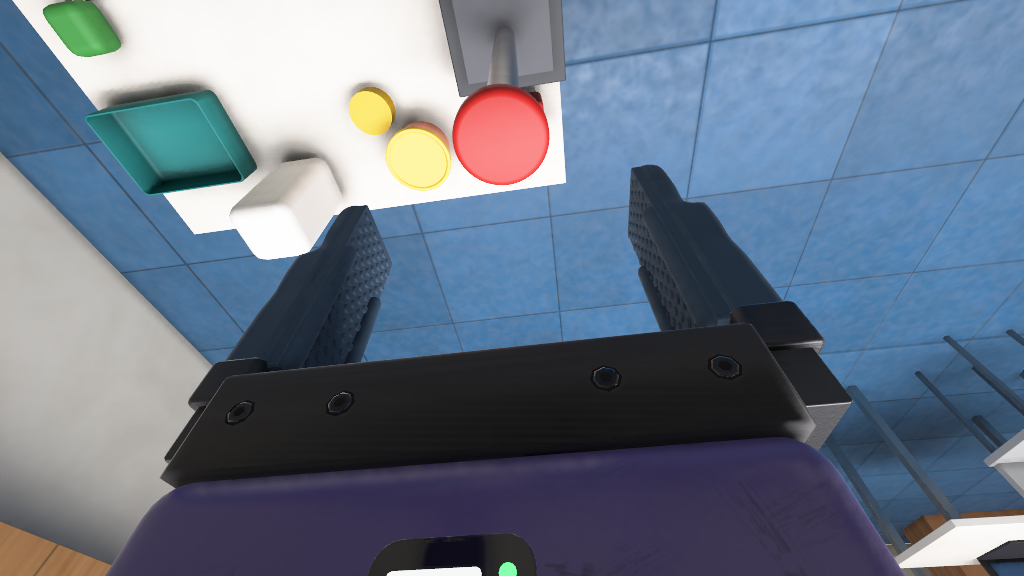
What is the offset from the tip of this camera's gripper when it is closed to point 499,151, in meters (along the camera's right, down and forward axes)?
(-0.003, -0.047, 0.062)

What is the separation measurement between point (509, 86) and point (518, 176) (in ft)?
0.149

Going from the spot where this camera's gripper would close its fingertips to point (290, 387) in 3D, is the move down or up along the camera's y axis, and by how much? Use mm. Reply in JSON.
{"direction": "down", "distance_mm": 43}

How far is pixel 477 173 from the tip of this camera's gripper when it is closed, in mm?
81

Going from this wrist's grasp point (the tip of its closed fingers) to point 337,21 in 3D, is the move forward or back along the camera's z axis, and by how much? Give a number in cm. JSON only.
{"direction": "forward", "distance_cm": 39.9}

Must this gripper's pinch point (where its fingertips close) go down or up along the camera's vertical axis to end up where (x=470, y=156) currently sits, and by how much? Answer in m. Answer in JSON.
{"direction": "up", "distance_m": 0.045}

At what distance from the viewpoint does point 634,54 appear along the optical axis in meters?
1.157

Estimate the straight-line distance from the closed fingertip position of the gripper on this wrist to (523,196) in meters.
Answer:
1.332

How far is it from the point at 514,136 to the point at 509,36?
0.269m

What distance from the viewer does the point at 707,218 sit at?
0.107 m

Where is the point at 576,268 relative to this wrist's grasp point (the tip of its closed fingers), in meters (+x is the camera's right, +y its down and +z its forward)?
(0.273, -0.055, 1.510)

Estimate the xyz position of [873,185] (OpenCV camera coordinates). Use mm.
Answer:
(1299, -368, 1429)

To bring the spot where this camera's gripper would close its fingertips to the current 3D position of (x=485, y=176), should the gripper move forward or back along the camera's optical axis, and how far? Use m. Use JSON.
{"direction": "forward", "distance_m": 0.071}

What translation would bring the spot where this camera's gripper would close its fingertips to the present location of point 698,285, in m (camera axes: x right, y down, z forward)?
(0.046, 0.025, -0.062)

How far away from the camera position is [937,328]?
1911 millimetres

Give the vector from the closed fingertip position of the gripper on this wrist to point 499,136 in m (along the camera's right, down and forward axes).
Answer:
(-0.003, -0.053, 0.057)

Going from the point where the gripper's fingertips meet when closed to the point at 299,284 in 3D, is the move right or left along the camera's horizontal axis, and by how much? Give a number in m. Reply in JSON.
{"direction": "left", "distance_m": 0.055}

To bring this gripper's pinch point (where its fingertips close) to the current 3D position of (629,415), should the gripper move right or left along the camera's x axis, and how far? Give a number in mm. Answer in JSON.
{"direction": "right", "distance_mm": 21}

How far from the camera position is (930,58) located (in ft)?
3.837
